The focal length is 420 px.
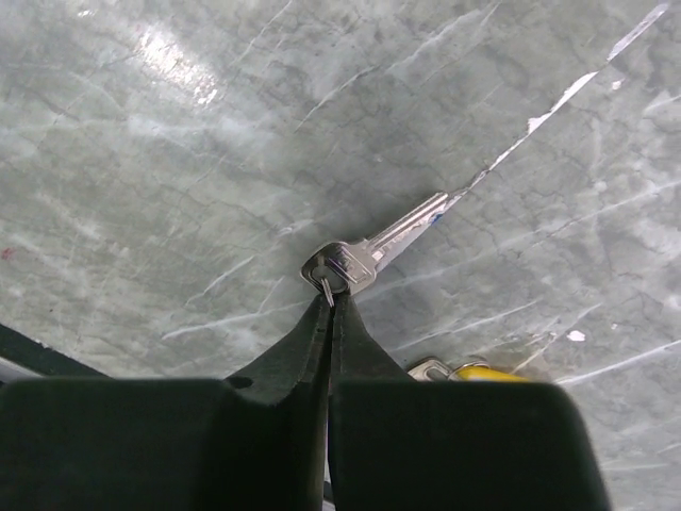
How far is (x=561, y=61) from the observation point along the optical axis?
116 millimetres

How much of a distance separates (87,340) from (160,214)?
0.06m

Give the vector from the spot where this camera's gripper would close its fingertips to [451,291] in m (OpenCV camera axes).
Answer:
(0.043, -0.005, 0.003)

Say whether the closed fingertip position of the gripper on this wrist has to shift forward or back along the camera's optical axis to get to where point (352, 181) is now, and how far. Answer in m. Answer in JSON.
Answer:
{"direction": "back", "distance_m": 0.020}

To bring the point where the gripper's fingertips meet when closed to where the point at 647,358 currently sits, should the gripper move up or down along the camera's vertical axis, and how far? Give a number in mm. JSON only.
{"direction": "down", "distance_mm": 27}

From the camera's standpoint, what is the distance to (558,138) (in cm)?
12.7

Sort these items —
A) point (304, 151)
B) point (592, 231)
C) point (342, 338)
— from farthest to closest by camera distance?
1. point (592, 231)
2. point (304, 151)
3. point (342, 338)

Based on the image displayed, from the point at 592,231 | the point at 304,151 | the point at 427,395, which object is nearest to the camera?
the point at 427,395

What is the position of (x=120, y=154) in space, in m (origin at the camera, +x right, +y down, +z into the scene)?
(-0.066, -0.028, 0.120)

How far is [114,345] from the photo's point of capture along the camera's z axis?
0.505ft

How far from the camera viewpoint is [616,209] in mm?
141

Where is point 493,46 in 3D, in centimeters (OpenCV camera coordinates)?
(3.9, -5.6, 11.3)

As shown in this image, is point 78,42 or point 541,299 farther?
point 541,299

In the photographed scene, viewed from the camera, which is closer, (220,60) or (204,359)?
(220,60)

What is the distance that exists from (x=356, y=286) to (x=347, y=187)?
0.111 ft

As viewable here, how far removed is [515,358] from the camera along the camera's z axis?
0.565 feet

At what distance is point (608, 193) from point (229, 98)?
0.404ft

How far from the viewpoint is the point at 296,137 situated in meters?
0.12

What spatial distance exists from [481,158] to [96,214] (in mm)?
120

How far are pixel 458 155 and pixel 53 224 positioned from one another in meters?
0.13

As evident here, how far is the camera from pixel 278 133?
0.394 ft

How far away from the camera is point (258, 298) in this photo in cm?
14.8

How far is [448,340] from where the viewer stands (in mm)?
164

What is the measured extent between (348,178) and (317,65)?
33mm

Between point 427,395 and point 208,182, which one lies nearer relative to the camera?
point 427,395

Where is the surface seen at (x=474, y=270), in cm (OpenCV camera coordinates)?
(4.5, 0.6, 14.9)

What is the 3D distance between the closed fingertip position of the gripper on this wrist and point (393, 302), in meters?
0.02
